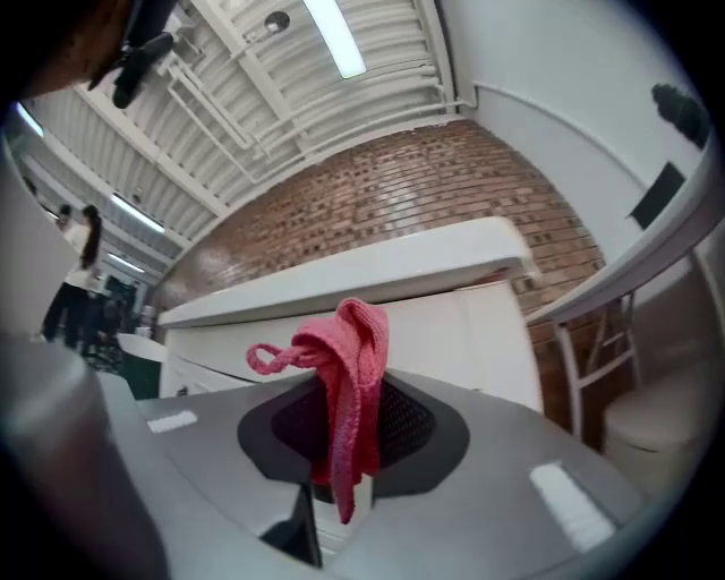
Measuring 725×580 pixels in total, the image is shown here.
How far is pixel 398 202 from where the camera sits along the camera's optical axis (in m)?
0.837

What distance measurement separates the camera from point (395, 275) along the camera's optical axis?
0.465 ft

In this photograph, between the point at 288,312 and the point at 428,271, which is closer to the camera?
the point at 428,271

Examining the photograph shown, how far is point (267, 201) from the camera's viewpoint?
150.6cm

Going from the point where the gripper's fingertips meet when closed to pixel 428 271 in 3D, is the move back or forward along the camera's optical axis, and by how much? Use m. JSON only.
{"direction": "forward", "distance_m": 0.027}

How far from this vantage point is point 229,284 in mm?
1187

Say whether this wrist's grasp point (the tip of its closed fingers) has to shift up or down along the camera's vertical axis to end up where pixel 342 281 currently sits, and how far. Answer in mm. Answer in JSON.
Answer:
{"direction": "up", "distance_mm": 58}

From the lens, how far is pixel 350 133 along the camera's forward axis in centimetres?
124.1

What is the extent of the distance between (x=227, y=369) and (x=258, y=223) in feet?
4.965

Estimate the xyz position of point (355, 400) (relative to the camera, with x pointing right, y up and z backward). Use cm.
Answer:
(-0.3, -6.3, -8.4)

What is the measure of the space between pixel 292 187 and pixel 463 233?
1.703 m

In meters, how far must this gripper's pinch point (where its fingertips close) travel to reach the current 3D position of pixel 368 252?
0.103

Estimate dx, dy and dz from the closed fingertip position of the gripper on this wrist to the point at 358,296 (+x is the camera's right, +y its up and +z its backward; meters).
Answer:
(0.004, 0.044, -0.059)

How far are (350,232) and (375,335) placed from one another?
0.835 m

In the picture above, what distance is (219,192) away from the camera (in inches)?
67.60

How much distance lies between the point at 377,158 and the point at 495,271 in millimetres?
1339

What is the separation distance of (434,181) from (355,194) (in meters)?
0.475

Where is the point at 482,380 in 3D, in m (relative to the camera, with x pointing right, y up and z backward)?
(0.099, -0.077, -0.113)

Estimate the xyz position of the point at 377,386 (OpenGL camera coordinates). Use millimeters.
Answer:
(10, -59, -91)

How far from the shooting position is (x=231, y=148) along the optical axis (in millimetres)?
1268

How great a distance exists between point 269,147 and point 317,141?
527 mm

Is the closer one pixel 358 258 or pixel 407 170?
pixel 358 258

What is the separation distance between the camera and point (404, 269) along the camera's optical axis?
0.141 m

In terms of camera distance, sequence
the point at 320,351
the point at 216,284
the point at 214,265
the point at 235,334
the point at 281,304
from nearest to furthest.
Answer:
the point at 320,351
the point at 281,304
the point at 235,334
the point at 216,284
the point at 214,265

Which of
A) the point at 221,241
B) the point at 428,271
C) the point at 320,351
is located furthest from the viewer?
the point at 221,241

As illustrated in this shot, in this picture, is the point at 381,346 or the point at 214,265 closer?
the point at 381,346

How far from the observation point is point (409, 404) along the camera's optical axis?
0.069m
